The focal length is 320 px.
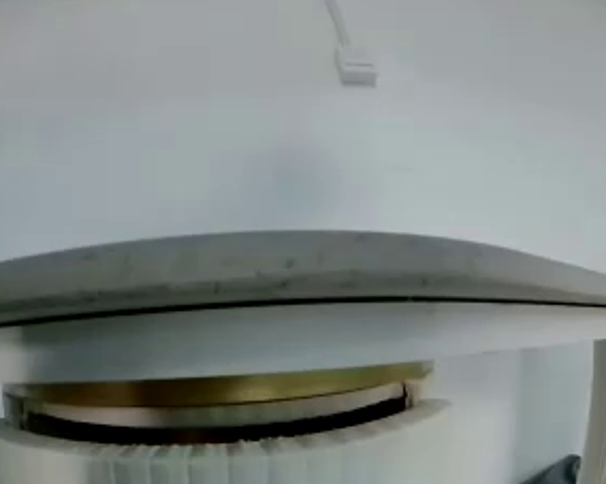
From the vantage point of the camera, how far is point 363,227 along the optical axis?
73.3 centimetres

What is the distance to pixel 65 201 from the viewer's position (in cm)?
64.5

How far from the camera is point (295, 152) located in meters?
0.752

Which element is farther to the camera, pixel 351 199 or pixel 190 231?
pixel 351 199

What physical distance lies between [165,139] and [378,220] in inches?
19.57

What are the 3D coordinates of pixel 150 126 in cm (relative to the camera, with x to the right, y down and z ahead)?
(-33.1, -28.9, 72.2)

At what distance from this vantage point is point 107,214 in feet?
2.133

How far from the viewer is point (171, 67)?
778mm

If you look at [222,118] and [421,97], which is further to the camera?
[421,97]

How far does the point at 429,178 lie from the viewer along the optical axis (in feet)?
2.607

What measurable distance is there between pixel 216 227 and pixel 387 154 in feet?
1.359

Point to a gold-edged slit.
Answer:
(218, 401)

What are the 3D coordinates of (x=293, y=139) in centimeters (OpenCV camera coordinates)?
(-1.5, -22.6, 76.0)

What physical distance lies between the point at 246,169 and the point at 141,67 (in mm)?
407

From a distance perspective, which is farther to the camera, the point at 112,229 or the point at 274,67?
the point at 274,67

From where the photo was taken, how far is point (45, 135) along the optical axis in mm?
686

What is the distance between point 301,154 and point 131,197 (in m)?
0.384

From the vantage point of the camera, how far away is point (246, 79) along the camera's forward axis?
0.789 m
